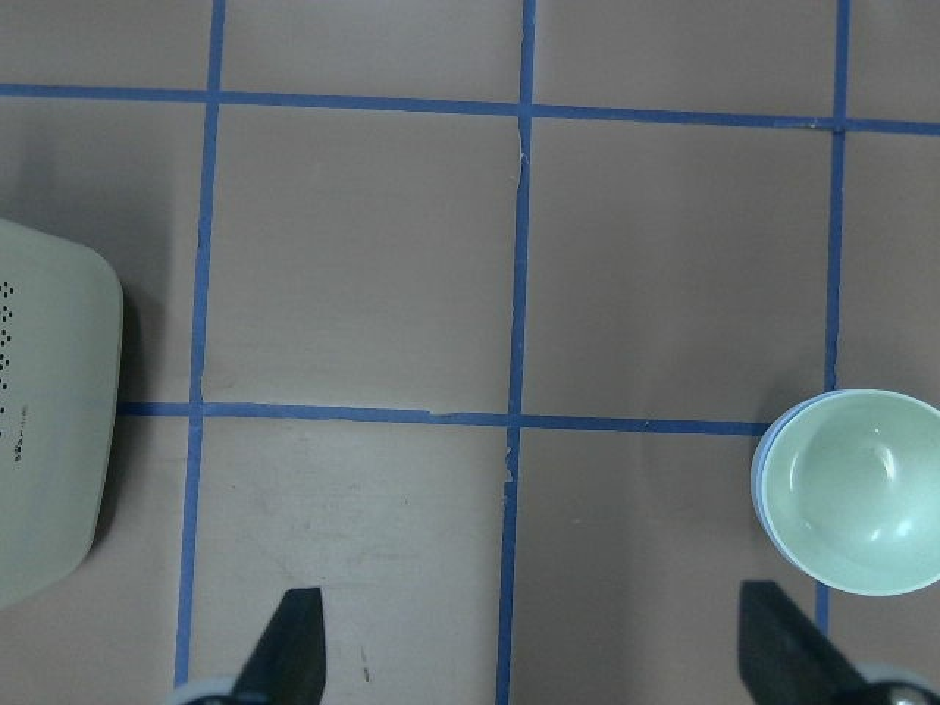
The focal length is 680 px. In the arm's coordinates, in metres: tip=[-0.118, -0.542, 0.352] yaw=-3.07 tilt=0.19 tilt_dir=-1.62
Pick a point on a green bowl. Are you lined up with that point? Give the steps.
Green bowl: pixel (868, 494)
Where the gripper would land: (484, 466)
Error right in the image ≈ 0.286 m
Error up in the image ≈ -0.026 m
Image right, in the arm's axes = (cos(yaw), sin(yaw)) = (cos(-3.07), sin(-3.07)) = (-0.997, -0.072)
Image up, in the arm's axes = (-sin(yaw), cos(yaw)) = (0.072, -0.997)
Move = error right × image right + error up × image up = 0.286 × (-0.997, -0.072) + (-0.026) × (0.072, -0.997) = (-0.287, 0.005) m
Target = tip + move = (-0.118, -0.542) + (-0.287, 0.005) = (-0.405, -0.537) m
Distance to move = √((-0.287)² + 0.005²) = 0.287 m
Lined up (within 0.02 m)? 0.287 ≥ 0.02, so no
